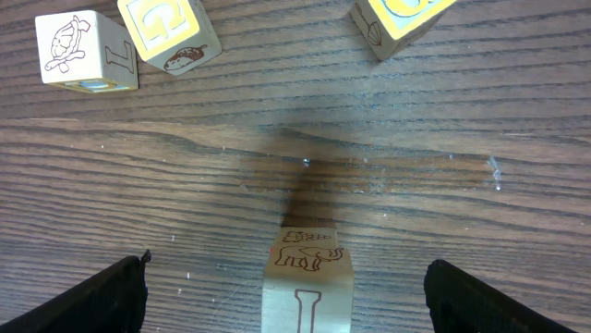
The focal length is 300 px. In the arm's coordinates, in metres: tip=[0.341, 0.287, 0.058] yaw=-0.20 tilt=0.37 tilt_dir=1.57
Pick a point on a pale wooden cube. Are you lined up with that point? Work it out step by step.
Pale wooden cube: pixel (308, 282)
Where the gripper would land: (293, 270)
Error right in the image ≈ 0.006 m
Error up in the image ≈ -0.003 m
Image right, in the arm's axes = (cos(yaw), sin(yaw)) = (cos(-0.20), sin(-0.20)) = (0.980, -0.199)
Image up, in the arm's axes = (-sin(yaw), cos(yaw)) = (0.199, 0.980)
Move = error right × image right + error up × image up = 0.006 × (0.980, -0.199) + (-0.003) × (0.199, 0.980) = (0.005, -0.004) m
Goal = tip + move = (0.341, 0.287) + (0.005, -0.004) = (0.346, 0.283) m
Distance to move = √(0.005² + (-0.004)²) = 0.006 m
Lined up (within 0.02 m)? 0.006 < 0.02, so yes
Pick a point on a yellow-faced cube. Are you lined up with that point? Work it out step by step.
Yellow-faced cube: pixel (394, 21)
Where the gripper would land: (293, 270)
Error right in the image ≈ 0.039 m
Error up in the image ≈ 0.091 m
Image right, in the arm's axes = (cos(yaw), sin(yaw)) = (cos(-0.20), sin(-0.20)) = (0.980, -0.199)
Image up, in the arm's axes = (-sin(yaw), cos(yaw)) = (0.199, 0.980)
Move = error right × image right + error up × image up = 0.039 × (0.980, -0.199) + 0.091 × (0.199, 0.980) = (0.056, 0.081) m
Goal = tip + move = (0.341, 0.287) + (0.056, 0.081) = (0.397, 0.368) m
Distance to move = √(0.056² + 0.081²) = 0.098 m
Lined up (within 0.02 m)? 0.098 ≥ 0.02, so no
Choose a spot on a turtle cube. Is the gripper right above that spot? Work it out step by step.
Turtle cube: pixel (87, 50)
Where the gripper would land: (293, 270)
Error right in the image ≈ -0.097 m
Error up in the image ≈ 0.083 m
Image right, in the arm's axes = (cos(yaw), sin(yaw)) = (cos(-0.20), sin(-0.20)) = (0.980, -0.199)
Image up, in the arm's axes = (-sin(yaw), cos(yaw)) = (0.199, 0.980)
Move = error right × image right + error up × image up = -0.097 × (0.980, -0.199) + 0.083 × (0.199, 0.980) = (-0.079, 0.101) m
Goal = tip + move = (0.341, 0.287) + (-0.079, 0.101) = (0.262, 0.388) m
Distance to move = √((-0.079)² + 0.101²) = 0.128 m
Lined up (within 0.02 m)? 0.128 ≥ 0.02, so no
